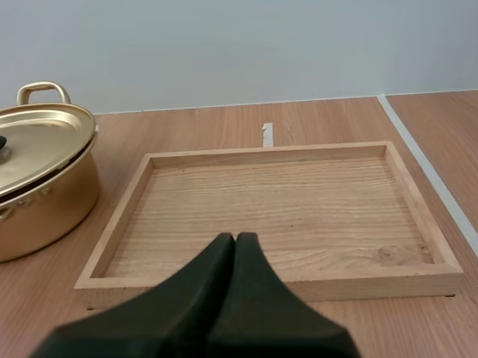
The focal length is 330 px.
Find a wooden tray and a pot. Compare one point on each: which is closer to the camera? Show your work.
Wooden tray: at (338, 214), depth ≈ 28.2 cm
Pot: at (49, 186), depth ≈ 25.3 cm
Comparison: 25.3 < 28.2
Closer: pot
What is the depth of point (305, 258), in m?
0.247
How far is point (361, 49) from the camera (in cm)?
43.5
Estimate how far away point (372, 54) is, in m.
0.440
